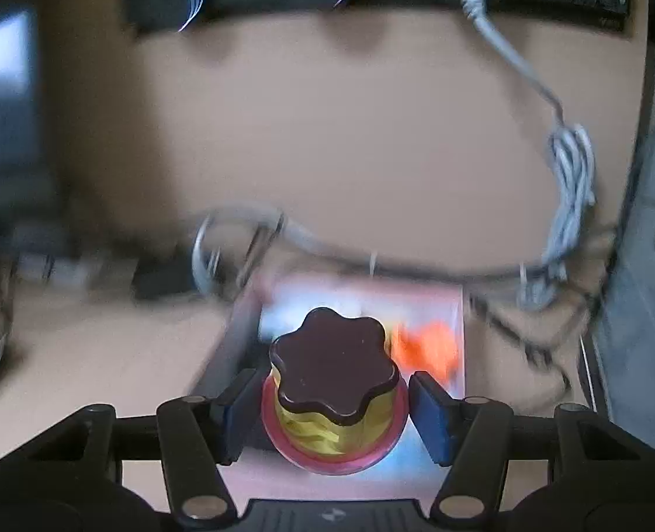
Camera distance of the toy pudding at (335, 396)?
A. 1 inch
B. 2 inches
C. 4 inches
C. 4 inches
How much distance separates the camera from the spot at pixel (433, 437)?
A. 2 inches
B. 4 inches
B. 4 inches
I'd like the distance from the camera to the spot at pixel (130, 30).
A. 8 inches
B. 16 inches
B. 16 inches
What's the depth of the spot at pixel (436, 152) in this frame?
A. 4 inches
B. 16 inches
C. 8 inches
B. 16 inches
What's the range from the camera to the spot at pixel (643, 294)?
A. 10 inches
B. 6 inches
A. 10 inches
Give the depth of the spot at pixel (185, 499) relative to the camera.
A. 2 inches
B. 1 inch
A. 2 inches
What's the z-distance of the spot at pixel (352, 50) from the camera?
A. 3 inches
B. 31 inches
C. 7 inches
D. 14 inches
D. 14 inches
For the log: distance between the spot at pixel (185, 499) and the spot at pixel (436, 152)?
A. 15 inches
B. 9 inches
A. 15 inches
